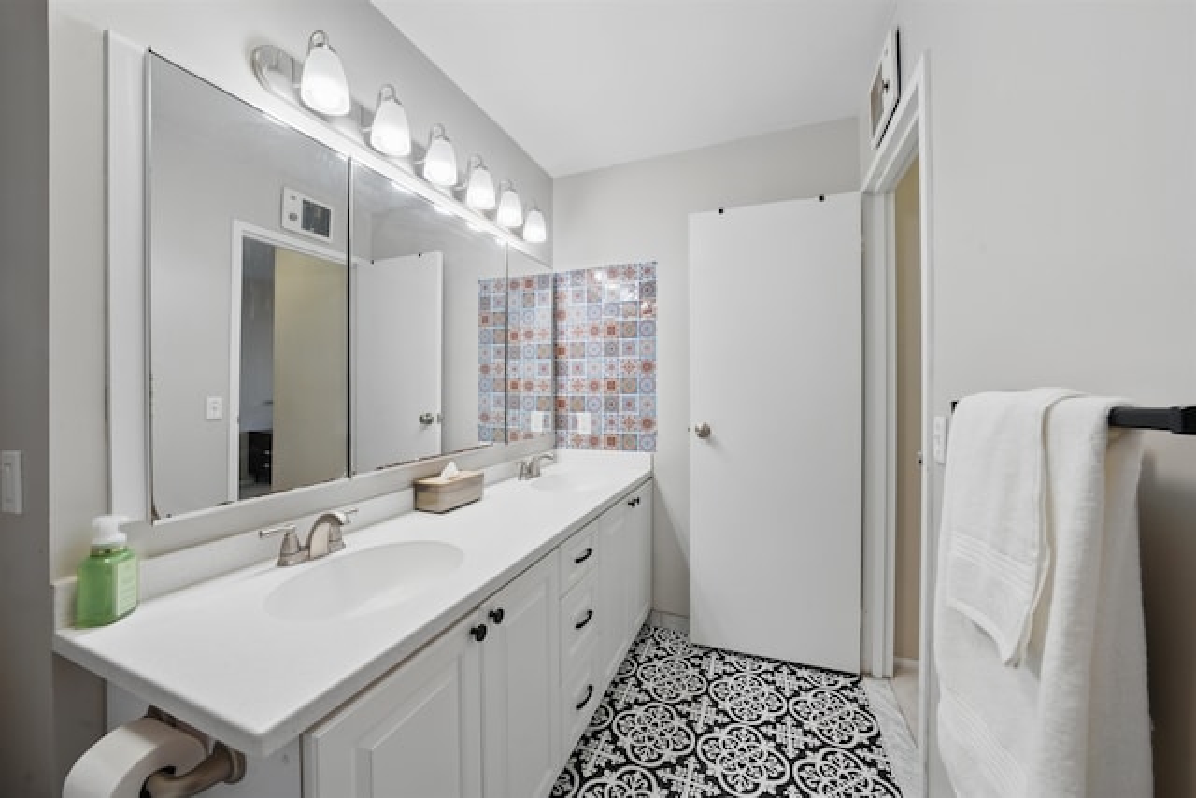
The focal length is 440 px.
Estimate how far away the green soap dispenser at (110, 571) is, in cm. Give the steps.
Edges: (105, 515), (105, 625)
Real span ≈ 19.5 cm
Span in the image = 625 − 515 = 110 px
Depth = focal length × real span ÷ span in the image = 440 × 19.5 ÷ 110 = 78.0 cm
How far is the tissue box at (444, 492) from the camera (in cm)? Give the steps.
Edges: (413, 500), (484, 487)
Real span ≈ 24.6 cm
Span in the image = √((484 − 413)² + (500 − 487)²) = 72 px
Depth = focal length × real span ÷ span in the image = 440 × 24.6 ÷ 72 = 150.3 cm
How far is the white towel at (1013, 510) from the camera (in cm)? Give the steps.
Edges: (1053, 388), (1002, 663)
Real span ≈ 38.6 cm
Span in the image = √((1053 − 1002)² + (663 − 388)²) = 280 px
Depth = focal length × real span ÷ span in the image = 440 × 38.6 ÷ 280 = 60.7 cm
